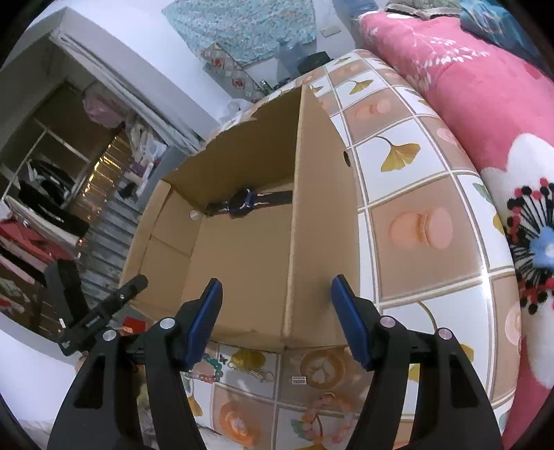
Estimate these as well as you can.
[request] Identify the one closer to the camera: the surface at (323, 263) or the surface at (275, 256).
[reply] The surface at (323, 263).
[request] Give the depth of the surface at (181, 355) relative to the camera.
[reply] 6.1 cm.
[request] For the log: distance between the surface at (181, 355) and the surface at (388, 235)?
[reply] 18.2 cm.
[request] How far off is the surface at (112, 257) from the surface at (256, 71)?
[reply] 257.0 cm.
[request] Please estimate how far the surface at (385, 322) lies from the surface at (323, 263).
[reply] 5.9 cm.
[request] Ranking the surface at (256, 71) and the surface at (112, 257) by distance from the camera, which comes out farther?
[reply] The surface at (112, 257).
